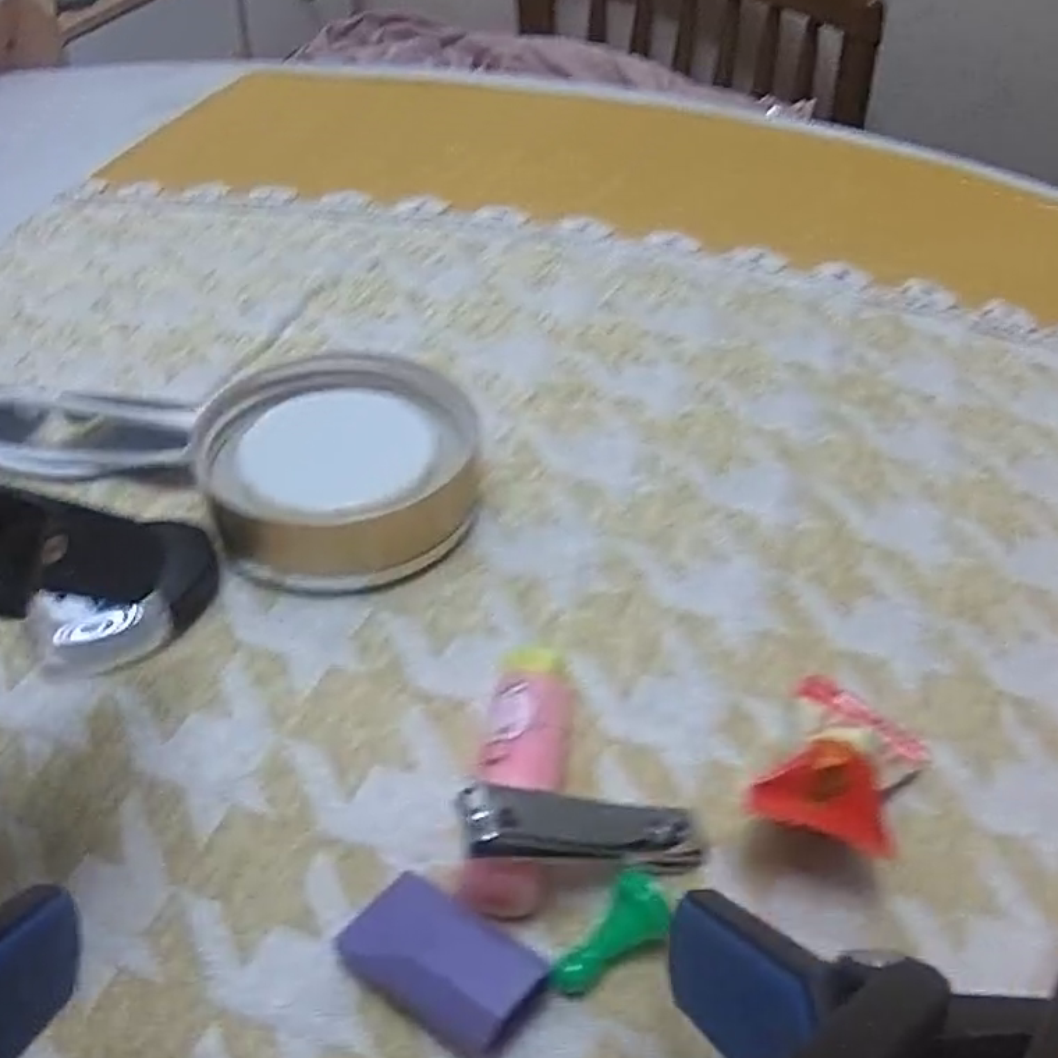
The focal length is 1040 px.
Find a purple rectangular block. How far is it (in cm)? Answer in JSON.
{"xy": [419, 950], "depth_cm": 18.5}
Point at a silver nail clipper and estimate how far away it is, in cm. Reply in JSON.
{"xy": [506, 824], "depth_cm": 18.5}
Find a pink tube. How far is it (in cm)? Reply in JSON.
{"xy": [528, 723], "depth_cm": 21.6}
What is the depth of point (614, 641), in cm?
25.0
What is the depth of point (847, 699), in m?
0.229
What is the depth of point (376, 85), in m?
0.528
